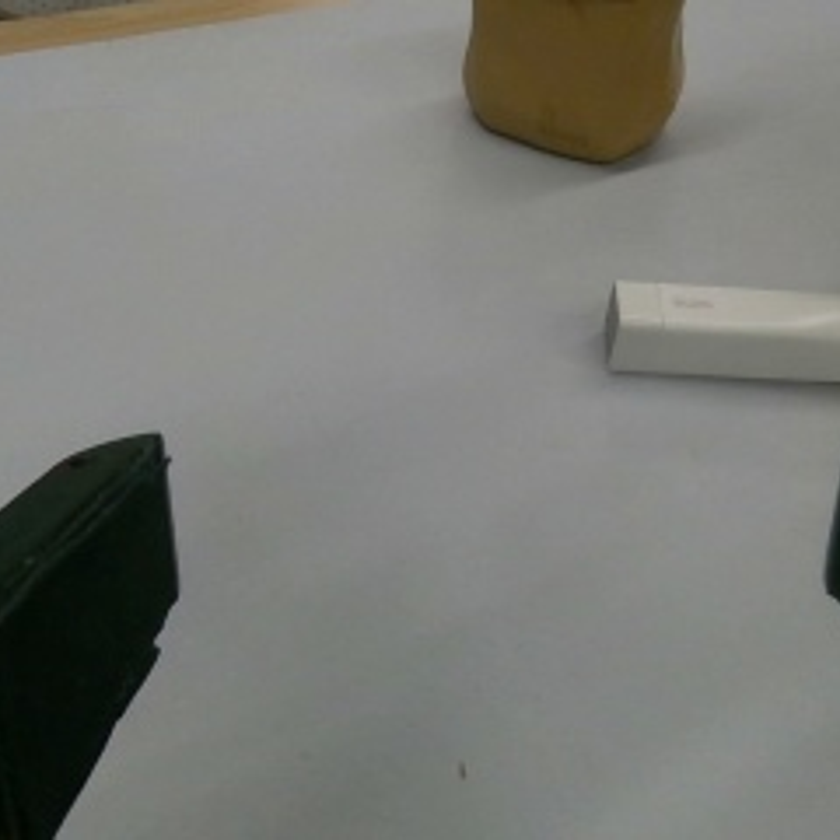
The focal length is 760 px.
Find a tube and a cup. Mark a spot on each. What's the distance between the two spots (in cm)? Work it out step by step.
Tube: pixel (778, 330), depth: about 20.2 cm
Cup: pixel (572, 68), depth: about 26.4 cm
Gap across the image: about 10.8 cm
Depth gap = 26.4 - 20.2 = 6.2 cm
Total distance = sqrt(gap across the image^2 + depth gap^2) = sqrt(10.8^2 + 6.2^2) = 12.5 cm
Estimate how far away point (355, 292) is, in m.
0.237
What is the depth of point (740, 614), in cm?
16.9
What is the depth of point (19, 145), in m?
0.288
